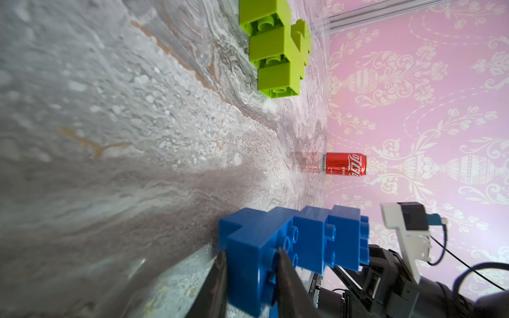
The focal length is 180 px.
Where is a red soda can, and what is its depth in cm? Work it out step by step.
Location: (345, 164)
Edge pixels: (343, 175), (344, 153)
Size in pixels = sqrt((344 - 343)^2 + (175 - 153)^2) = 22 px
Physical size: about 6.3 cm
Distance = focal length * physical size / size in pixels = 180 * 6.3 / 22 = 51.5 cm
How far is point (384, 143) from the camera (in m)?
0.62
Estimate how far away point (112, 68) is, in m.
0.07
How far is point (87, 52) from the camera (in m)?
0.06
